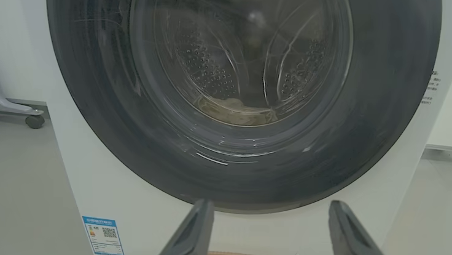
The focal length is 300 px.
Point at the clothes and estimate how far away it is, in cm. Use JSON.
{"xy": [236, 111], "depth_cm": 49.7}
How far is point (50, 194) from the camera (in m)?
0.85
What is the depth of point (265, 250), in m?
0.60
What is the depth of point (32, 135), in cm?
111.6
